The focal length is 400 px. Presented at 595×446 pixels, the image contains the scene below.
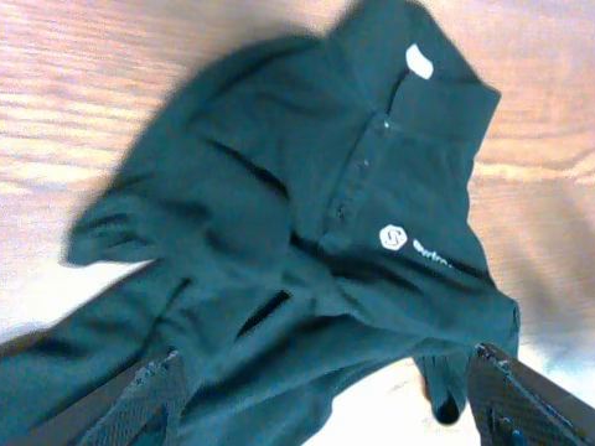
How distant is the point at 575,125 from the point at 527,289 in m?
0.20

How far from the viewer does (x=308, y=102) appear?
1.120ft

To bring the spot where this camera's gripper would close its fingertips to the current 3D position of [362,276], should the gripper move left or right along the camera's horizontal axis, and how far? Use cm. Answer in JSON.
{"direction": "right", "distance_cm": 4.4}

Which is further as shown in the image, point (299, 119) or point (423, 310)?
point (299, 119)

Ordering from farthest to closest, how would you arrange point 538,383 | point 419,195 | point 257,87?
point 419,195 > point 257,87 > point 538,383

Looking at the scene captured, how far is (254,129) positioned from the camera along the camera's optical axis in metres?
0.33

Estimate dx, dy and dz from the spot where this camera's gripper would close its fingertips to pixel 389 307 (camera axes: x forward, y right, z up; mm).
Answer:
(205, 64, -30)

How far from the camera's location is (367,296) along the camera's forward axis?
0.30 meters

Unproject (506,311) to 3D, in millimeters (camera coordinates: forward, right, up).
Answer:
(327, 177, -75)

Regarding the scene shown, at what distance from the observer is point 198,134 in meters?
0.32

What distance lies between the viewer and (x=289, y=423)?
0.32 metres

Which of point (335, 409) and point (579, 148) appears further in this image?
point (579, 148)

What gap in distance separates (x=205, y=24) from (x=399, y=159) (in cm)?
19.8

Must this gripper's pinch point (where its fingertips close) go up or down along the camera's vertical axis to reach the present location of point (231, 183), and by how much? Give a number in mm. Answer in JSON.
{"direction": "up", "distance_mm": 63}

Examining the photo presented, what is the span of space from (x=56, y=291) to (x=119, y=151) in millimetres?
110

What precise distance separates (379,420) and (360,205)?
7.65 inches

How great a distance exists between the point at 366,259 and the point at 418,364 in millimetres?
118

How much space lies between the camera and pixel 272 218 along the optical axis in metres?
0.30

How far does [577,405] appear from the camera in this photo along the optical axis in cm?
6.0

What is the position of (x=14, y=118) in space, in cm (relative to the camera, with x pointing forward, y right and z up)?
(29.4, -19.7, 7.3)

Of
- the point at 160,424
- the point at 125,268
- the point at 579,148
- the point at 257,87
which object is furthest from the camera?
the point at 579,148

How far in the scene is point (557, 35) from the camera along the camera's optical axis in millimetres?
425

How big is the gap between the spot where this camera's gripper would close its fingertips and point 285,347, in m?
0.23

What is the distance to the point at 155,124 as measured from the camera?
31.7cm

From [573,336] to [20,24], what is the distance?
57.6 centimetres

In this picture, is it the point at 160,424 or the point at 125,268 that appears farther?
the point at 125,268

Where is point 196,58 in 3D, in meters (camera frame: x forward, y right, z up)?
(0.326, -0.080, 0.131)
